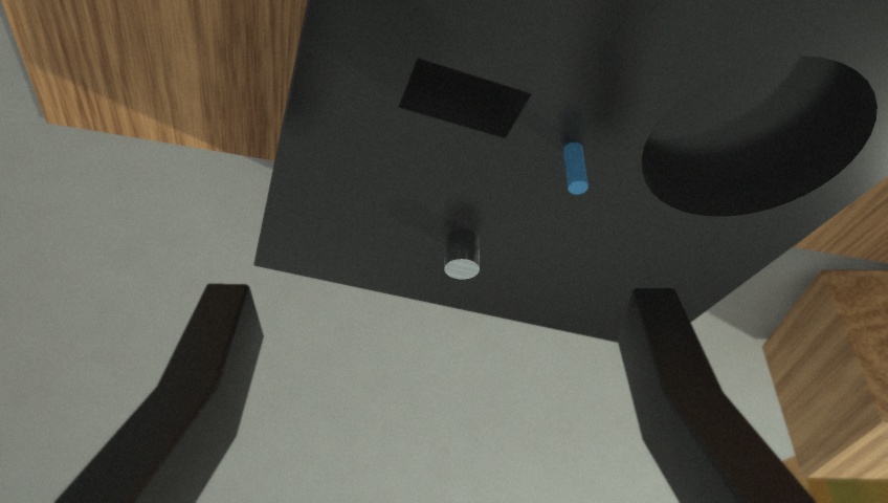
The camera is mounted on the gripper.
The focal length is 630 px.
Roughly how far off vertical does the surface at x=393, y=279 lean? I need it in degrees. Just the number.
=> 90
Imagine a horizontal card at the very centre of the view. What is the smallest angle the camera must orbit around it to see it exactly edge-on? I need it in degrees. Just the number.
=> 37
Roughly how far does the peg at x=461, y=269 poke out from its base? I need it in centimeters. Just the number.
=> 1
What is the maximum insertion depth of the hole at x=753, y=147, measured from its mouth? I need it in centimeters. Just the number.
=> 1
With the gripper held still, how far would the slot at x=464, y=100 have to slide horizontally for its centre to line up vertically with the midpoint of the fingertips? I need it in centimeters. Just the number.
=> 3
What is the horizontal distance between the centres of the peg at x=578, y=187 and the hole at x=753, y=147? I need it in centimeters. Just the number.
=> 4
